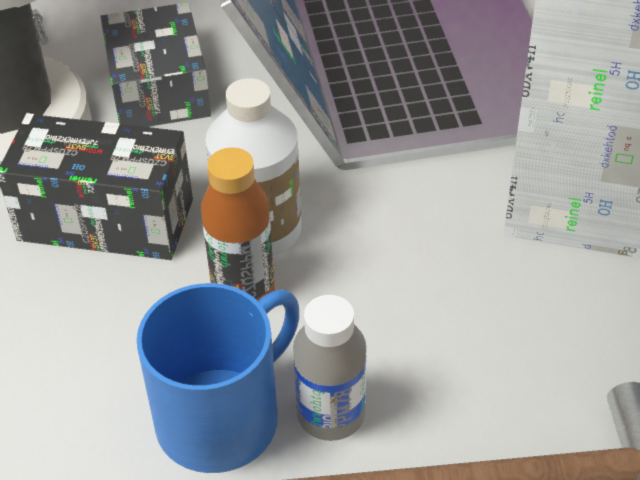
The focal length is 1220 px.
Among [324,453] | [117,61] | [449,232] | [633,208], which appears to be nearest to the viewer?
[324,453]

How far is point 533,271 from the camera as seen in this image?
0.890 metres

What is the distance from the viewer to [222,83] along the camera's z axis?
1.038 meters

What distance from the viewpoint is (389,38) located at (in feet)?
3.458

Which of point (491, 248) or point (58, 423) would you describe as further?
point (491, 248)

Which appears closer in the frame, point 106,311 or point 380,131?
point 106,311

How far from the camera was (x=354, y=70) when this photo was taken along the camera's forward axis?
102.6 cm

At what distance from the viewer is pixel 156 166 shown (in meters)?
0.866

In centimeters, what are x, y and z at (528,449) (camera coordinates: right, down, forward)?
(13.5, 13.6, 78.8)

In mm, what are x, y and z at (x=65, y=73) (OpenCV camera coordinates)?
(-208, -136, 997)

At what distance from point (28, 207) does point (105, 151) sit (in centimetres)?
7.1

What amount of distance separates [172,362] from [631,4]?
0.369 m

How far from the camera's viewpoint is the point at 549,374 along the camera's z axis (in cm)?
82.8

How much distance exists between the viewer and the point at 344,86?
1013mm

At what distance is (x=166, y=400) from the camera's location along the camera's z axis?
0.732 metres

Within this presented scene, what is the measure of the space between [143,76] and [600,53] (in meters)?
0.373

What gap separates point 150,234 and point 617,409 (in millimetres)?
350
